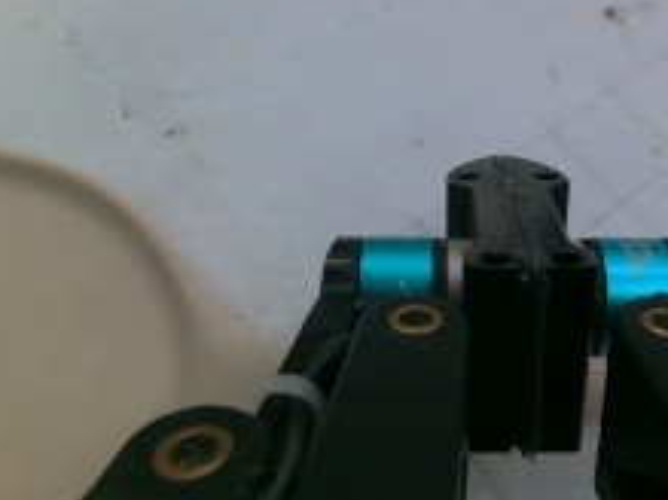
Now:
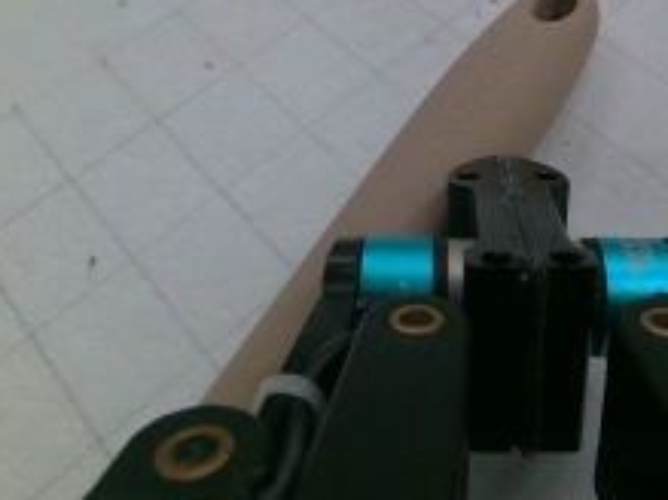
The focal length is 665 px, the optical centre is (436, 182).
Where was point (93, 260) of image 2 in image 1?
hidden
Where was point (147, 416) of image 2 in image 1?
out of view
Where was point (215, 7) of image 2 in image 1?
[644, 91]
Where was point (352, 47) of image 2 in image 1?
out of view
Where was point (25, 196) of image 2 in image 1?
hidden
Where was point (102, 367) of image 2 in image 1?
hidden
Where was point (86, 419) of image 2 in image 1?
hidden
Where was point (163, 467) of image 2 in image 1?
on the gripper
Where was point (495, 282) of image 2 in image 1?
on the gripper
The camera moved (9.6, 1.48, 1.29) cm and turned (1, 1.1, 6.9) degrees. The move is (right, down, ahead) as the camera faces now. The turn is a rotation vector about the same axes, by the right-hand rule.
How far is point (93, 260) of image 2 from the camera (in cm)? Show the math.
Same point in image 1: hidden, so can't triangulate
Estimated depth ~ 11.9 cm
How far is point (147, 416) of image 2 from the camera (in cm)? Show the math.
Same point in image 1: out of view, so can't triangulate
Estimated depth ~ 10.4 cm
